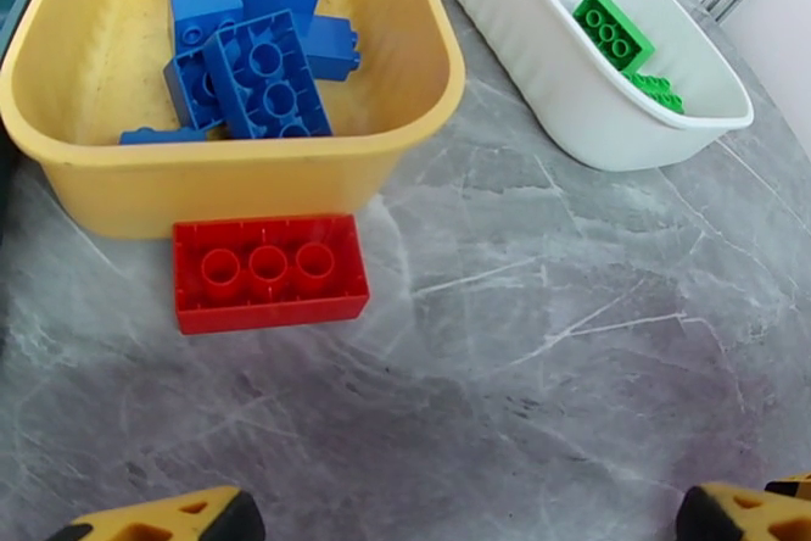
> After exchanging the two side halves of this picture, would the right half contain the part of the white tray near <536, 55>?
no
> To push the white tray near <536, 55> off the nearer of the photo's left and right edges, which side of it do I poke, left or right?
left
